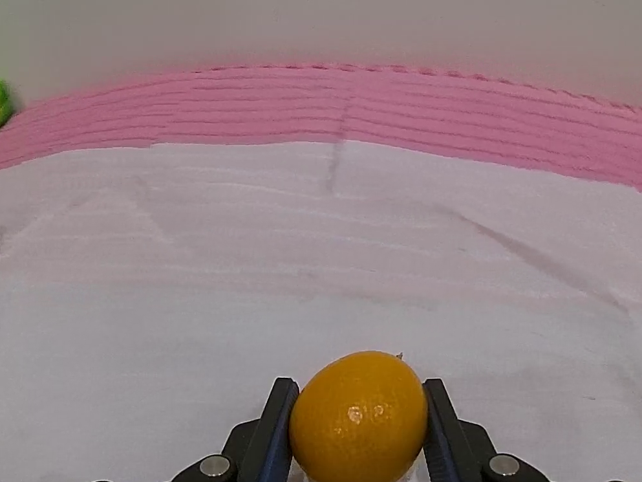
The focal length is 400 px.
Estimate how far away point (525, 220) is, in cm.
21.1
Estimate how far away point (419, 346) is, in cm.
15.9
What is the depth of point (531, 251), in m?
0.195
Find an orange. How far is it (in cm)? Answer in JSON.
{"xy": [358, 420], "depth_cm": 9.5}
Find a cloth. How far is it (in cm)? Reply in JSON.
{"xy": [606, 297], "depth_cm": 17.8}
